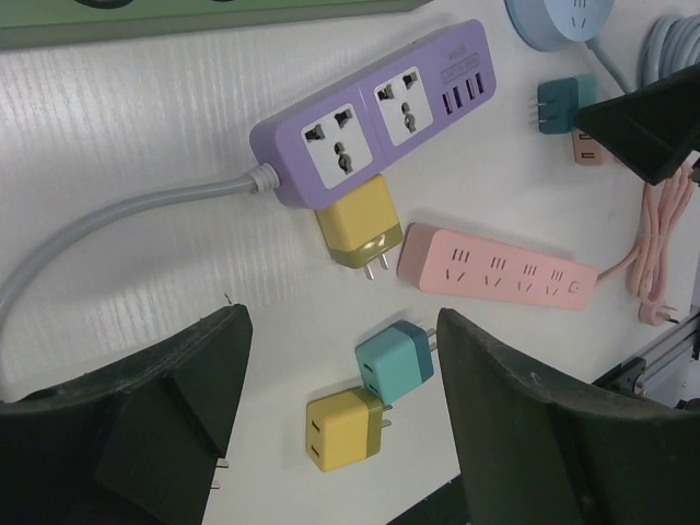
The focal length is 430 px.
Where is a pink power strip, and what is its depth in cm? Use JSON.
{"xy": [443, 261], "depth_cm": 28.5}
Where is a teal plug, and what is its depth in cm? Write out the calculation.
Pixel: (395, 361)
Edges: (363, 382), (430, 340)
Apparent size = sqrt((430 - 363)^2 + (382 - 340)^2) = 79 px
Real size: about 5.4 cm
Distance = focal length * real size / apparent size = 430 * 5.4 / 79 = 29.4 cm
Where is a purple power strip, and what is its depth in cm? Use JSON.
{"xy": [453, 62], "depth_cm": 25.1}
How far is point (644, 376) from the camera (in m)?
0.604
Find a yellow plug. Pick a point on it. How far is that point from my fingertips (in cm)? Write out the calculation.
Where the fingertips would meet: pixel (341, 313), depth: about 15.0 cm
Yellow plug: pixel (361, 226), depth: about 24.4 cm
Ahead = object depth - fingertip depth = 24.4 - 15.0 = 9.4 cm
Right of the fingertips: about 0.8 cm
Down from the fingertips: about -3.9 cm
Total distance = sqrt(ahead^2 + right^2 + down^2) = sqrt(9.4^2 + 0.8^2 + (-3.9)^2) = 10.2 cm
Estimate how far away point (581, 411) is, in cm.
6.0
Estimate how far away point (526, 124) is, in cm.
34.7
